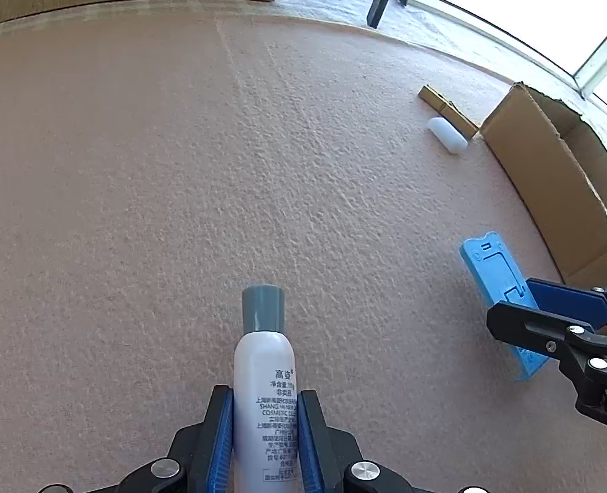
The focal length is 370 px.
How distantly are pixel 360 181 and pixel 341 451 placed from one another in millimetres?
156

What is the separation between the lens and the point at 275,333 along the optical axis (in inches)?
4.58

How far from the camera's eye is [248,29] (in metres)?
0.275

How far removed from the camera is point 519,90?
248 mm

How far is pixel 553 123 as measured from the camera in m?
0.317

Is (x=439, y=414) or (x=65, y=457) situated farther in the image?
(x=439, y=414)

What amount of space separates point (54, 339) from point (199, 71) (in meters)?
0.189

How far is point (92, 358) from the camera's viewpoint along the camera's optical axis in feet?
0.385

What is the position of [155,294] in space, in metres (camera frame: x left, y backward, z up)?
(0.059, -0.139, -0.018)

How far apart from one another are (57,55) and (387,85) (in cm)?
26.0

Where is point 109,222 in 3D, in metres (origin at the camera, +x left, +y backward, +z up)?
(0.085, -0.148, 0.013)

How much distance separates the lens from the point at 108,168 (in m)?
0.162

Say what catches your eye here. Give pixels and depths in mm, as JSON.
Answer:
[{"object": "stand", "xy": [491, 267], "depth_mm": 176}, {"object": "white bottle", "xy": [266, 408], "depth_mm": 101}]

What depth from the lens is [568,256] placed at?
0.759 ft

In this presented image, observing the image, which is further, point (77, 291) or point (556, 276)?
point (556, 276)

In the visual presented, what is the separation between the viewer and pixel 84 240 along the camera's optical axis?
140 millimetres

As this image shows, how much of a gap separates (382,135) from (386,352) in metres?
0.149

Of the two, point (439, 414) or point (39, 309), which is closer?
point (39, 309)
